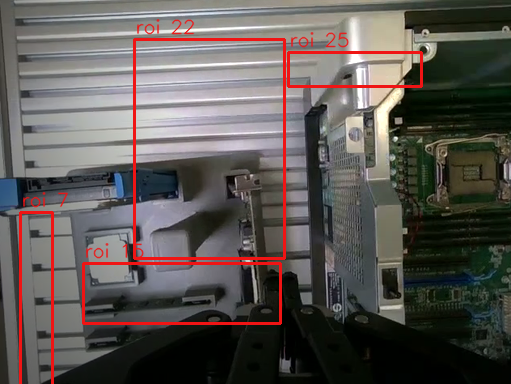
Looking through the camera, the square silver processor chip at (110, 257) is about 0.342 m away.
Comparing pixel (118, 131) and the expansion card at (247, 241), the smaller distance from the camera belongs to the expansion card at (247, 241).
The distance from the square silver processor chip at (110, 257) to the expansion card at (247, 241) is 0.161 m.
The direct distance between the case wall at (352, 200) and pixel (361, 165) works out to 0.035 m.
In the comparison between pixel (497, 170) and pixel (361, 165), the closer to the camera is pixel (361, 165).
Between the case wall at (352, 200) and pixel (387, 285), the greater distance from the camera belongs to the case wall at (352, 200).
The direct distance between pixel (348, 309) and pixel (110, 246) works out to 0.267 m.
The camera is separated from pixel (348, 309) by 0.340 m.
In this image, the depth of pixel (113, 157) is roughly 0.364 m.
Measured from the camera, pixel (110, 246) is 0.342 m away.
